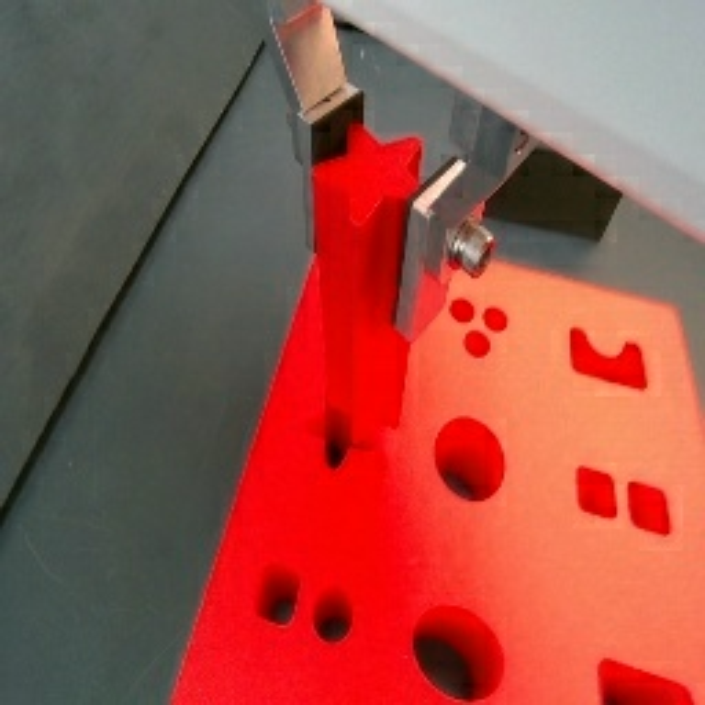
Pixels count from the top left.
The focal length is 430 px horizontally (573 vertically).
(1) What distance separates pixel [78, 147] from the camera (inches)?
Solution: 12.5
(2) Pick the nearer of pixel [546, 191] and pixel [375, 436].
Solution: pixel [375, 436]
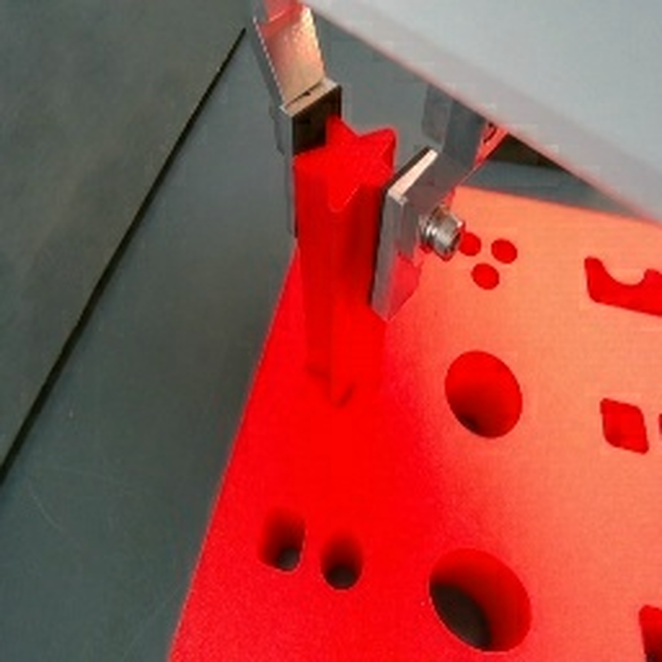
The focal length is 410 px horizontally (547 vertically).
(3) What distance separates pixel [190, 404] from the camera (inches)?
Solution: 9.9
(4) Pick the nearer of pixel [190, 515] and pixel [288, 427].
Solution: pixel [288, 427]
